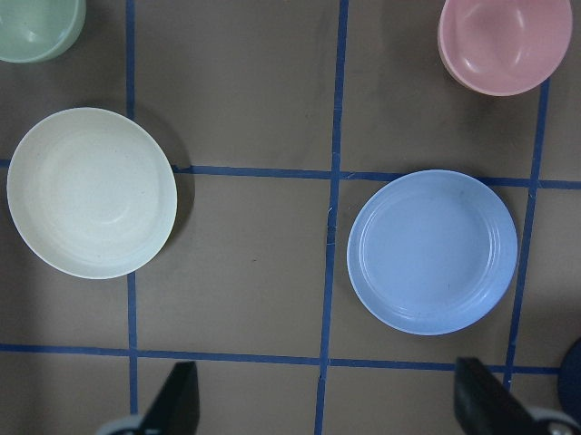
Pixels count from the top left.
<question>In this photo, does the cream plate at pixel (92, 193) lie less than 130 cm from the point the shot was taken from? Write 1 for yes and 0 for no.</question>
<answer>1</answer>
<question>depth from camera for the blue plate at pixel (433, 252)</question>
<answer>About 52.0 cm</answer>
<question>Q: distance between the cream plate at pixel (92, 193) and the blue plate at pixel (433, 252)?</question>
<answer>About 42.2 cm</answer>
